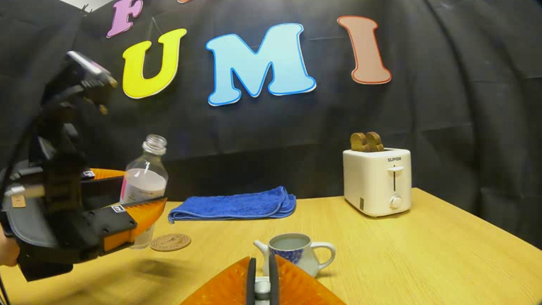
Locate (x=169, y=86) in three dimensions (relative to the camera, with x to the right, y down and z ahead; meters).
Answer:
(-0.354, -0.267, 0.713)

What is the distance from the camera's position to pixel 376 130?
66.3 centimetres

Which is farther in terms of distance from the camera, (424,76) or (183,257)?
(424,76)

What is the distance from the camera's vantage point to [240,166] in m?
0.707

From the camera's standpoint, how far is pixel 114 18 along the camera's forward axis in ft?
2.387

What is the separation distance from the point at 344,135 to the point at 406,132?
0.222m

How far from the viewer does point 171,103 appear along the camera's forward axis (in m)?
0.714

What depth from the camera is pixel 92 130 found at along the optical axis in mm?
732

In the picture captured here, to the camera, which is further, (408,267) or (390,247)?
(390,247)

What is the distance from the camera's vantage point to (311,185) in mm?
689

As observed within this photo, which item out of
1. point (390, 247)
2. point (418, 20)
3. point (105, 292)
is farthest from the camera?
point (418, 20)

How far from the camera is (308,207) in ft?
1.997

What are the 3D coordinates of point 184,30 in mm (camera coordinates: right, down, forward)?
(-324, -540, 709)

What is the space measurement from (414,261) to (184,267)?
14.63 inches

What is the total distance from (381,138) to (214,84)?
1.888 feet

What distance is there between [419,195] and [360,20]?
2.319ft

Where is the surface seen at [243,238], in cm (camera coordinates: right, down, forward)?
(-5.6, 20.2, 43.5)

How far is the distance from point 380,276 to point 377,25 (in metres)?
0.866

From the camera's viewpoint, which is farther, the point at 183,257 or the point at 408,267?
the point at 183,257

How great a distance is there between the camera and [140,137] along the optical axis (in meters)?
0.729

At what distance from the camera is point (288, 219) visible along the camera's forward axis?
1.737ft

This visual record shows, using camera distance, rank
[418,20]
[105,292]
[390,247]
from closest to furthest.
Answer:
[105,292]
[390,247]
[418,20]

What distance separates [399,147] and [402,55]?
377 mm
